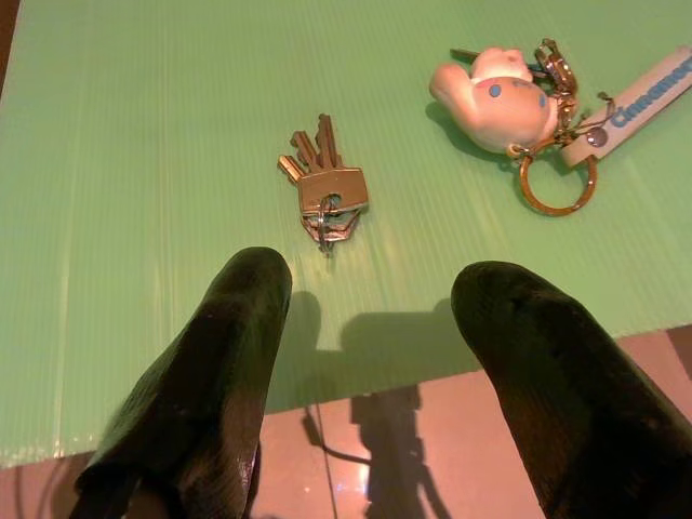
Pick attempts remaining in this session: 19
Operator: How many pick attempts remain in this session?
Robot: 19 pick attempts
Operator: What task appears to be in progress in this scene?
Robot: Picking up keys or a keychain
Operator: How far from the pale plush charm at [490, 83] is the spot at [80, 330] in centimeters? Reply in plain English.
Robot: Just about 18.4 centimeters.
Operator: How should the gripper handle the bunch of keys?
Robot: It should close gently around the broad heads of the keys and lift them straight up.
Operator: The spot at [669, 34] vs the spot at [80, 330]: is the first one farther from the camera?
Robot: Yes
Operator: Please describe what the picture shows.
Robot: Two dark gripper fingers are positioned above a green ribbed sheet on which lie a small bunch of metal keys and a pale figurine keychain with a ring and a strap.
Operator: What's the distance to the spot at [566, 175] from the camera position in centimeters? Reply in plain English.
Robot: I'd say 17.6 centimeters.
